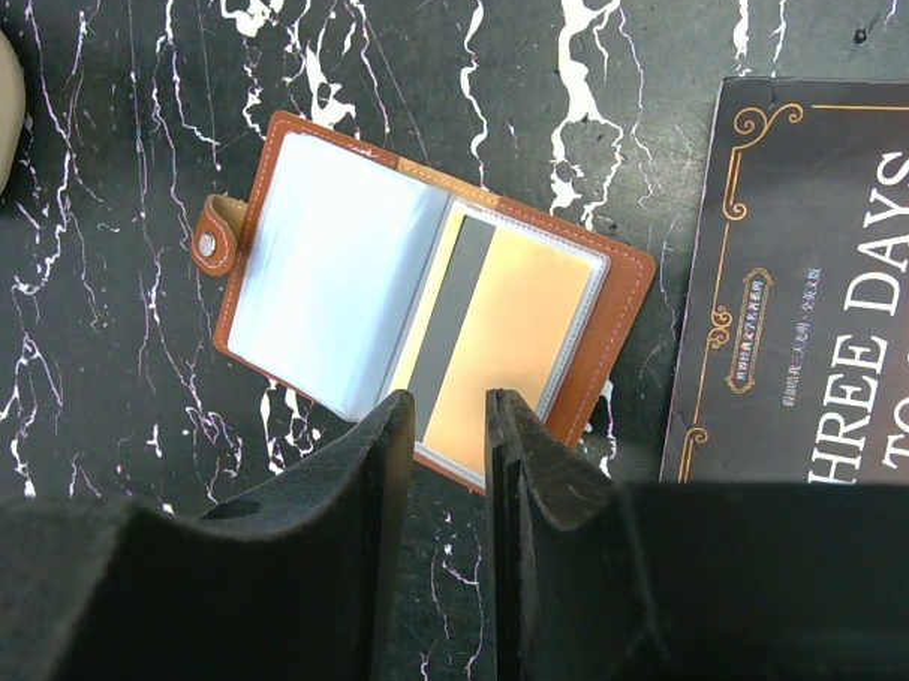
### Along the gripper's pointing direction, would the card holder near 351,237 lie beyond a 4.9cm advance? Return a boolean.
True

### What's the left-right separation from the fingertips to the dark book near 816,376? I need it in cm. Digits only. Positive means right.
11.1

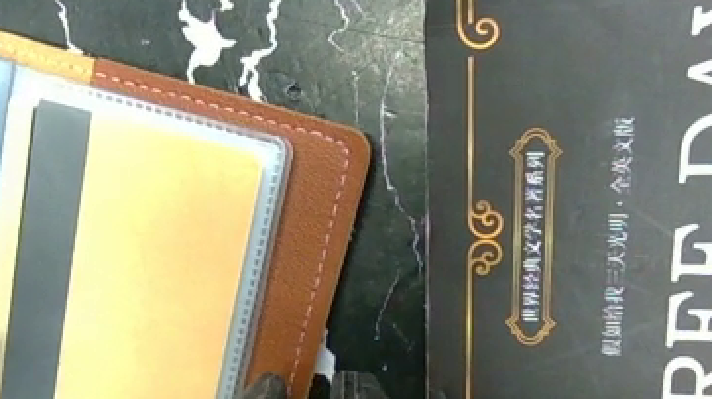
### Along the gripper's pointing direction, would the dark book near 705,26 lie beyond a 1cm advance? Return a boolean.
True

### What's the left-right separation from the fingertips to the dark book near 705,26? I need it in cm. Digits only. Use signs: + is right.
6.6

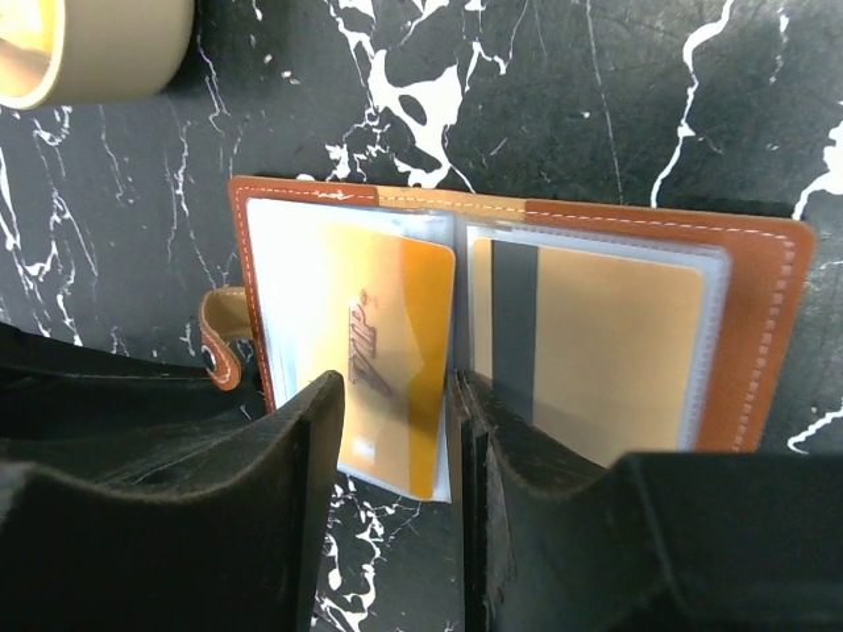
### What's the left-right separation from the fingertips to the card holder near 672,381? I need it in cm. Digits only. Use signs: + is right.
6.4

